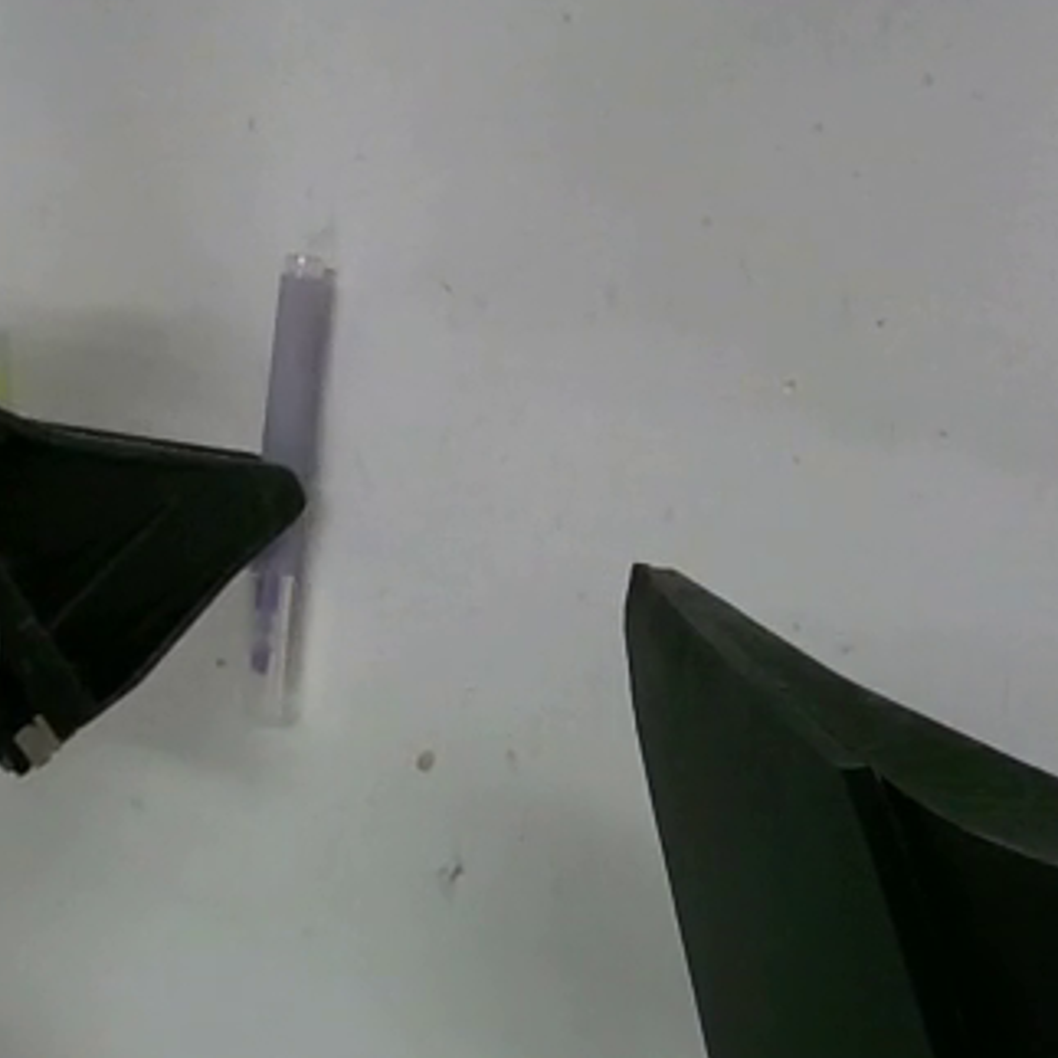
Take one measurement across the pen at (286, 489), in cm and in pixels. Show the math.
Real size: about 12.3 cm
Endpoints: (266, 718), (308, 258)
Apparent size = sqrt((308 - 266)^2 + (718 - 258)^2) = 462 px
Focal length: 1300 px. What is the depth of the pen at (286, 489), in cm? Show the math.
Depth = focal length * real size / apparent size = 1300 * 12.3 / 462 = 34.6 cm
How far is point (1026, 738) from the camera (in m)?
0.234
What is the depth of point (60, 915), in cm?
40.0
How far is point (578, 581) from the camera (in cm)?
29.0
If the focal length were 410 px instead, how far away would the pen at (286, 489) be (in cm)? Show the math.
Depth = focal length * real size / apparent size = 410 * 12.3 / 462 = 10.9 cm
